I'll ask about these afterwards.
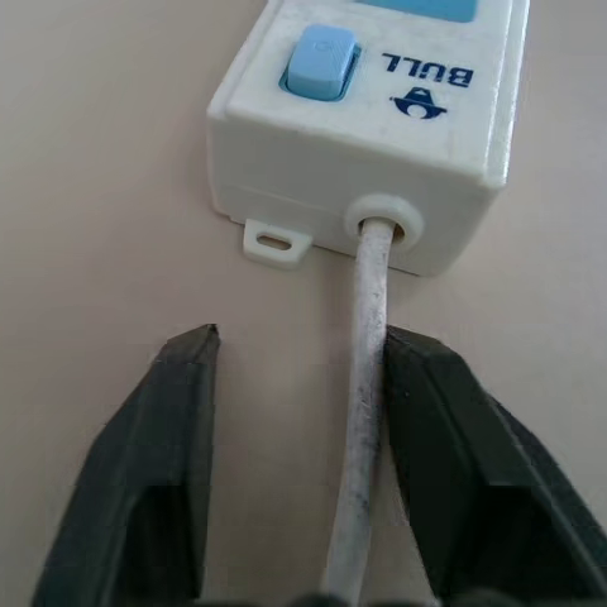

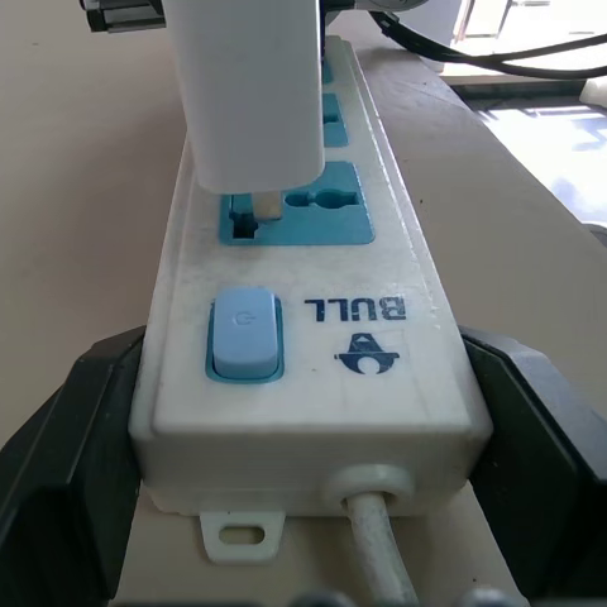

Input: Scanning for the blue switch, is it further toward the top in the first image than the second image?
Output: Yes.
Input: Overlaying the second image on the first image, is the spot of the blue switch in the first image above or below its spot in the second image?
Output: Above.
